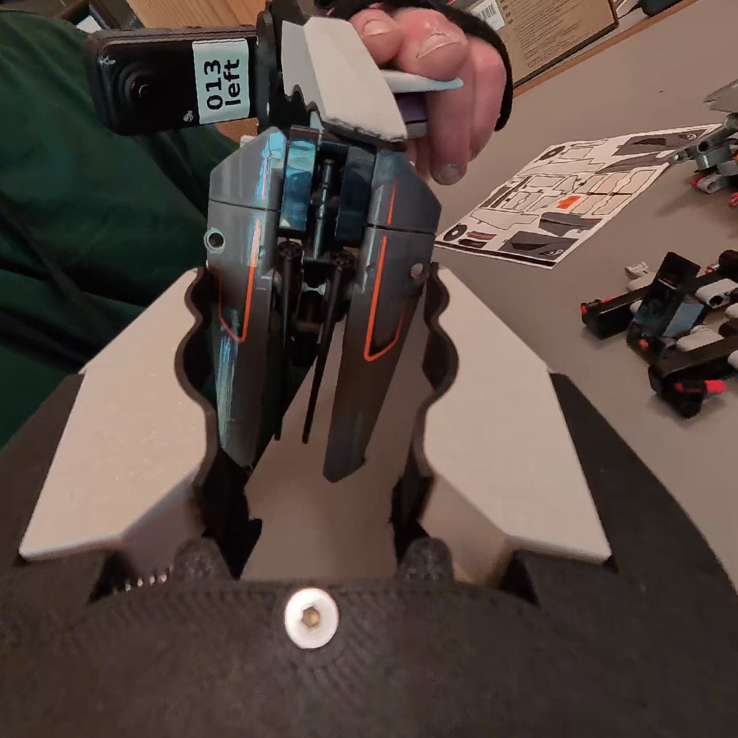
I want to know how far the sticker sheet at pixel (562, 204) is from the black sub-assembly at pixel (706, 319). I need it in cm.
Approximately 17 centimetres
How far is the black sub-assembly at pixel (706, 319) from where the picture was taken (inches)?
Approximately 9 inches
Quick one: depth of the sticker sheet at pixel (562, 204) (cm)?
Approximately 35 centimetres
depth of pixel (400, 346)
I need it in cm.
Approximately 14 centimetres
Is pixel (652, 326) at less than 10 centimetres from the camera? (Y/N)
N
